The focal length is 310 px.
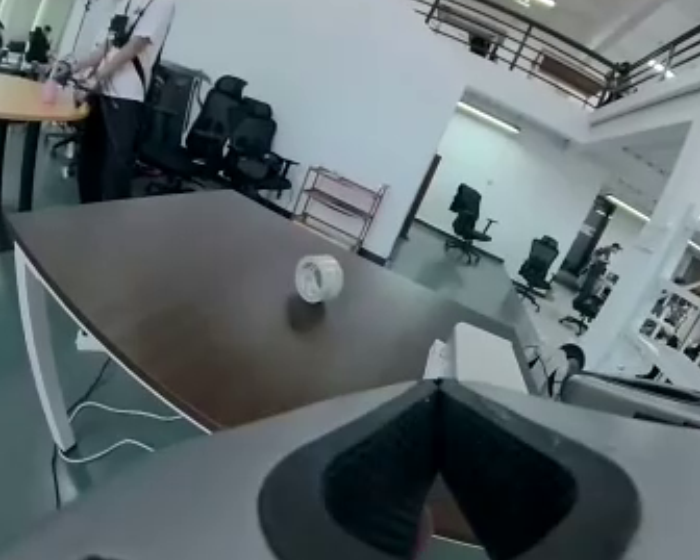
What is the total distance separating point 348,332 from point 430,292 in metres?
0.45

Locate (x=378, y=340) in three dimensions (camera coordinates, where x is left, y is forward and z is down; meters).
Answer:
(-0.062, 0.726, 0.139)

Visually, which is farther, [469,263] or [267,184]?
[469,263]

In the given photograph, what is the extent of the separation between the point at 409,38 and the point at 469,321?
110.74 inches

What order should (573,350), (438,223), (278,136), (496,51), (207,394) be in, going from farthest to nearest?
(438,223), (496,51), (278,136), (573,350), (207,394)

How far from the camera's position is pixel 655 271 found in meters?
1.51

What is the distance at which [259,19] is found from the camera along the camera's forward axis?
2705 mm

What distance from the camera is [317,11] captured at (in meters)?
2.53

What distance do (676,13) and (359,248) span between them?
627.6cm

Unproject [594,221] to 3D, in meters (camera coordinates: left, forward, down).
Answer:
(-4.925, 5.063, -1.081)

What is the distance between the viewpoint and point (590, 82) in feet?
10.13

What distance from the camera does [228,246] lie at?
2.743 ft

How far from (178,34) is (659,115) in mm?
5234

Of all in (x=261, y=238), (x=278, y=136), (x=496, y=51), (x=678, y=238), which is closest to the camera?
(x=261, y=238)

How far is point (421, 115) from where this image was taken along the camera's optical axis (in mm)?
2635

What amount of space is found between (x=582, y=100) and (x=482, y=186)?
2.21 meters

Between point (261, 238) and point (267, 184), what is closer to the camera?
point (261, 238)

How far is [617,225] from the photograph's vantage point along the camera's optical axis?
15.901ft

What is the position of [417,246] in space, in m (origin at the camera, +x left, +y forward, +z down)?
(-0.963, 4.440, -0.473)

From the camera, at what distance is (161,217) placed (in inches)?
32.05

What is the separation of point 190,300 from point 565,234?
5962 mm

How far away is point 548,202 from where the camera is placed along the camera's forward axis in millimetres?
4706

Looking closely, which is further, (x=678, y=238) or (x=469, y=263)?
(x=469, y=263)
